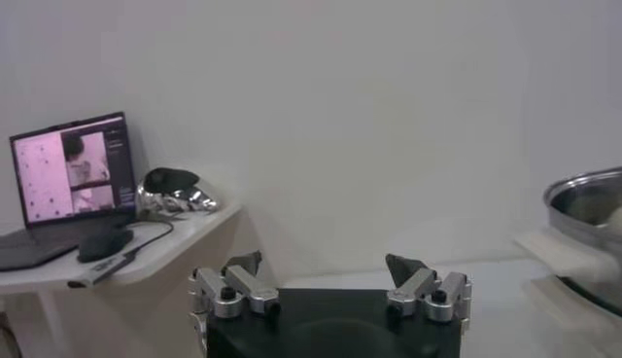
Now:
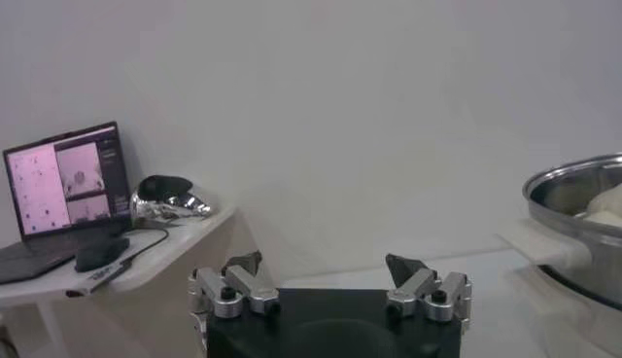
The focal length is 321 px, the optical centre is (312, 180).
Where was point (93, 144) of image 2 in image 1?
[100, 134]
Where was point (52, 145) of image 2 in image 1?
[59, 133]
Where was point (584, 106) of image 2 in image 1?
[605, 114]
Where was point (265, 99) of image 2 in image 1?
[276, 95]
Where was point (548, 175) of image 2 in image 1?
[570, 183]
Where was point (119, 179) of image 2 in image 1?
[124, 170]
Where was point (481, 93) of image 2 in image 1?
[498, 97]
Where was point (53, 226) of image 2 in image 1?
[57, 214]
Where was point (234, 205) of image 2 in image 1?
[240, 202]
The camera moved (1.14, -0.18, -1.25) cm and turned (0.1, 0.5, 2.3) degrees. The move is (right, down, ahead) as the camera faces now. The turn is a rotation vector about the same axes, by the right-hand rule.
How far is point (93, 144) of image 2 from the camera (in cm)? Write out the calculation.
Same point in image 1: (100, 134)
Lens distortion: small
With the camera's turn undone = (100, 134) rotated by (-0.1, -0.5, -2.3) degrees = (94, 143)
Shift in x = 94 - 93 = 1 px, too small to triangulate
Estimated depth ≈ 78.3 cm
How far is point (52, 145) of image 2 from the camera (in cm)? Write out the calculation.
Same point in image 1: (59, 133)
Lens distortion: small
With the camera's turn undone = (59, 133) rotated by (-0.1, -0.5, -2.3) degrees = (53, 144)
Shift in x = 53 - 52 = 1 px, too small to triangulate
Estimated depth ≈ 81.4 cm
